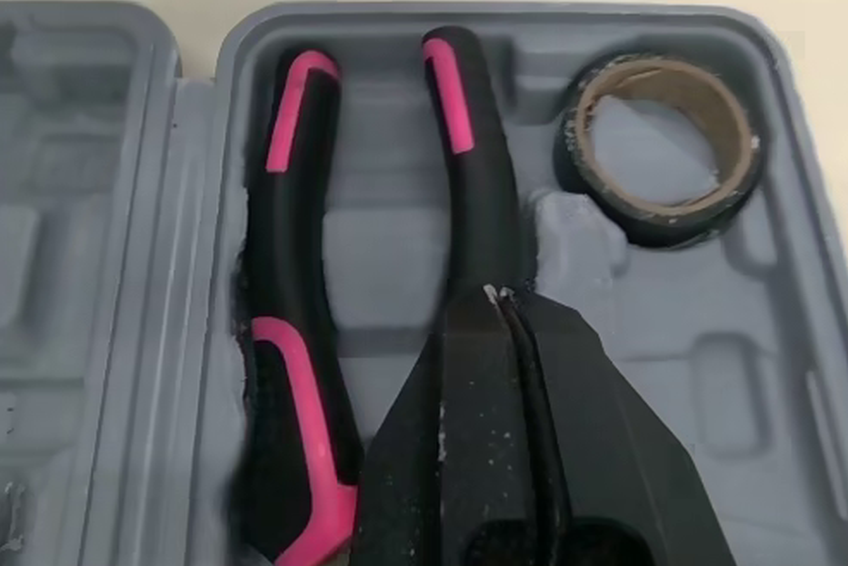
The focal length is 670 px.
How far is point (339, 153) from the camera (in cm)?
14.2
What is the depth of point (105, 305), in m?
0.11
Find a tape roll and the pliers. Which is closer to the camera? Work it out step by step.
Tape roll: pixel (663, 222), depth ≈ 13.0 cm
Pliers: pixel (301, 374), depth ≈ 11.0 cm
Depths: 11.0 < 13.0
Closer: pliers
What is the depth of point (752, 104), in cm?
14.2
